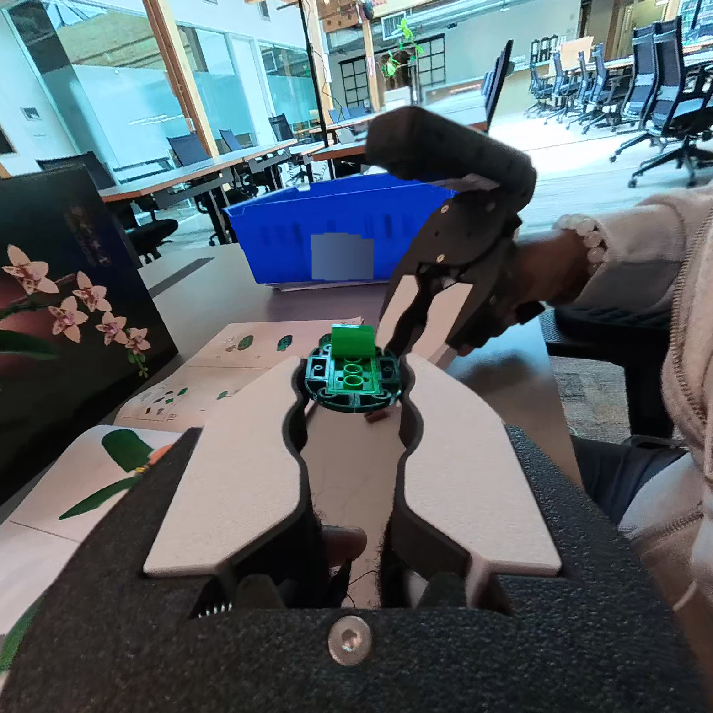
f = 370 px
Give me the difference in range between point x=473, y=183 and point x=275, y=446, the first being farther.
159 millimetres
Need depth of the bright green brick @ x=351, y=381 from the camera.
118 millimetres
Does point x=683, y=155 or point x=413, y=522 sit farther from the camera?
point x=683, y=155
Depth estimate for point x=457, y=242, please.
255 millimetres
Is point x=572, y=120 set back farther from the camera than point x=337, y=305?
yes
